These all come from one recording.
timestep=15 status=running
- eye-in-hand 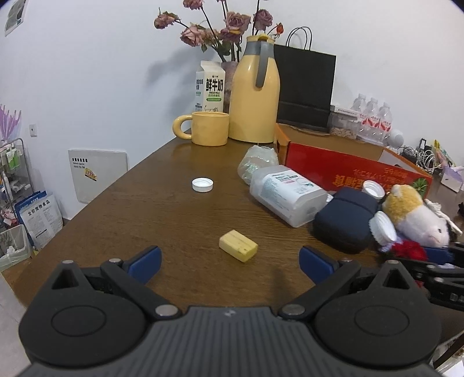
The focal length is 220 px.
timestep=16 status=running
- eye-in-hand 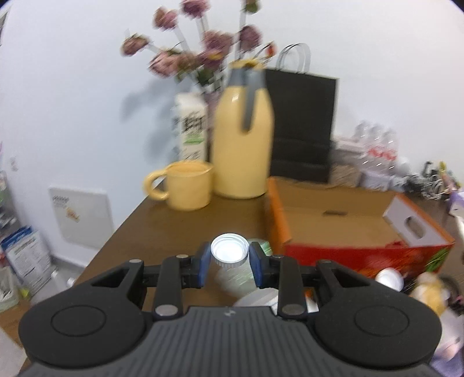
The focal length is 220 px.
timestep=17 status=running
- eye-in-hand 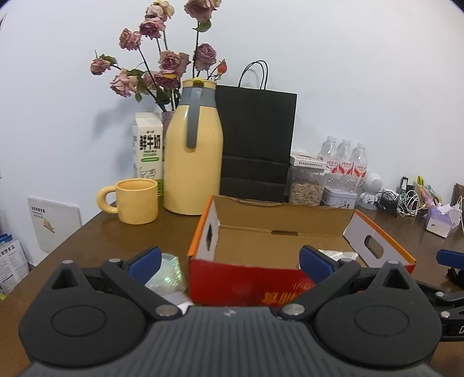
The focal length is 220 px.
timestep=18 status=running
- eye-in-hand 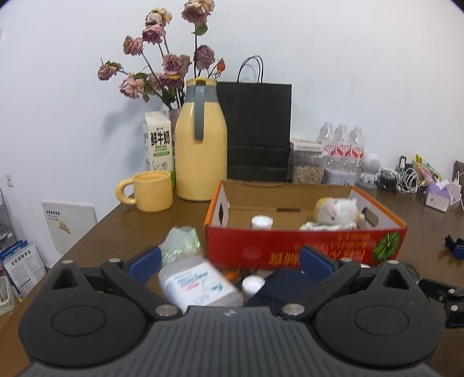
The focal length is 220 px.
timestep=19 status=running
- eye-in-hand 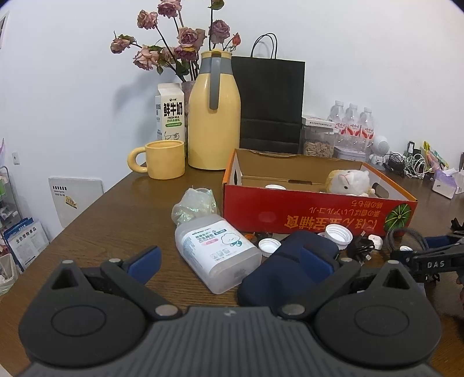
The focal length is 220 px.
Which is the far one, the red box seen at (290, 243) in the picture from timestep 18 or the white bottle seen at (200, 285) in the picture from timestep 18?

The red box is further.

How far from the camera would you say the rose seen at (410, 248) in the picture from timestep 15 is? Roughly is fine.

Somewhere near 169 millimeters.

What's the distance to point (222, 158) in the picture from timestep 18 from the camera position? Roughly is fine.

Its depth is about 555 millimeters.

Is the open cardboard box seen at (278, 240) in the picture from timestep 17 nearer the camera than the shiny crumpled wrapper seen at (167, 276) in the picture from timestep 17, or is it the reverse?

The shiny crumpled wrapper, by the look of it.

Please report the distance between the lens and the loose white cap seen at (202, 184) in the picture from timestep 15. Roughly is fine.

Estimated at 308 millimeters.

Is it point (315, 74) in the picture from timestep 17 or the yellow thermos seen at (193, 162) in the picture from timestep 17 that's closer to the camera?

Closer: the yellow thermos seen at (193, 162) in the picture from timestep 17

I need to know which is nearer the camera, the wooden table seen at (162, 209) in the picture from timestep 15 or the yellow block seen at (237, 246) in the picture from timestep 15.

The yellow block.

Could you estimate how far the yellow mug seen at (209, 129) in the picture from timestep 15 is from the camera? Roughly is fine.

It's about 506 millimeters away.

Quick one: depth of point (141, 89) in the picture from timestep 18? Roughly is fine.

That's 515 millimeters.

